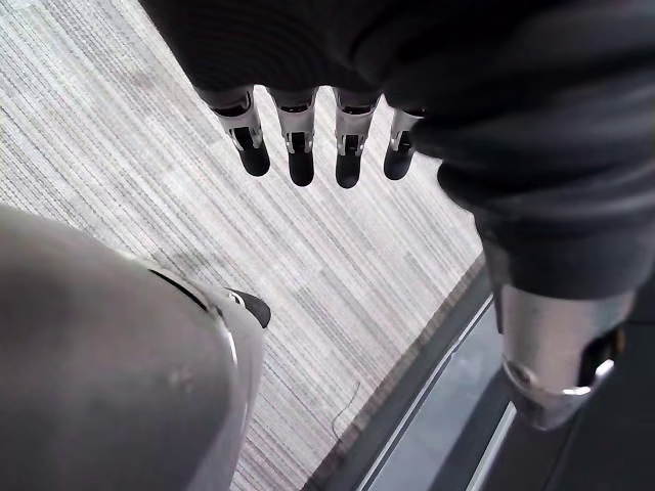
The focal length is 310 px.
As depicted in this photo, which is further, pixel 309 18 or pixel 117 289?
pixel 117 289

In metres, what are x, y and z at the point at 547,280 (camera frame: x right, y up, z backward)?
(0.046, -0.006, -0.069)

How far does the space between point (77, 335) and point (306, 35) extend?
99 mm

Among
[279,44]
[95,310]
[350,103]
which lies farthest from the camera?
[350,103]

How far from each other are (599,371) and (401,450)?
0.491 meters

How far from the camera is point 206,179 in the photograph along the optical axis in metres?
0.557

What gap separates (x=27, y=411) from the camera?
7.1cm

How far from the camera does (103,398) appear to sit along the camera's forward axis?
86 mm

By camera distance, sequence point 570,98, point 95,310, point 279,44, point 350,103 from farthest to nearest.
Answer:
point 350,103, point 95,310, point 279,44, point 570,98

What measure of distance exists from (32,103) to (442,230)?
0.805 meters

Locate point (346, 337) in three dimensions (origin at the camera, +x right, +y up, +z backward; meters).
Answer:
(0.019, -0.164, -0.624)

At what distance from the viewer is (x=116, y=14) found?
53.3 cm

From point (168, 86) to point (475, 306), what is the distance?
711 mm

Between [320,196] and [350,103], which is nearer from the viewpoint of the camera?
[350,103]

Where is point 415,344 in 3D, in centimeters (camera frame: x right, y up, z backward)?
(17.2, -19.7, -68.9)

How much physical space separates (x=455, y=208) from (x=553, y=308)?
31.02 inches

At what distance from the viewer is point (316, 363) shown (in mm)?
591

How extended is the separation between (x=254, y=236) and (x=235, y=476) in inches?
15.68

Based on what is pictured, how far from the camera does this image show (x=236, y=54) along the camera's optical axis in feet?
0.265

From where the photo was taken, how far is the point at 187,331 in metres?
0.129

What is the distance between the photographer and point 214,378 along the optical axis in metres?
0.131

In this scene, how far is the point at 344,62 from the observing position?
0.241ft

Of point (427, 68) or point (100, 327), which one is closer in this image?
point (427, 68)
